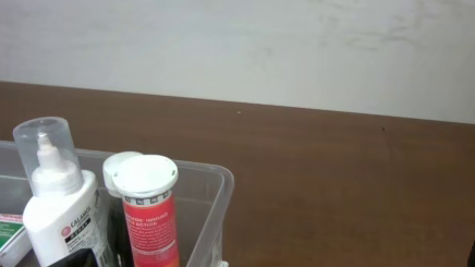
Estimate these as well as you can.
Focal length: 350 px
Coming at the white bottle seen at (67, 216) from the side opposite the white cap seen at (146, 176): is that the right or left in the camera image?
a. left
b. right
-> a
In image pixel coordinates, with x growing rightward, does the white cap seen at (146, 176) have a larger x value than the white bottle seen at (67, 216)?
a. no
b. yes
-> b
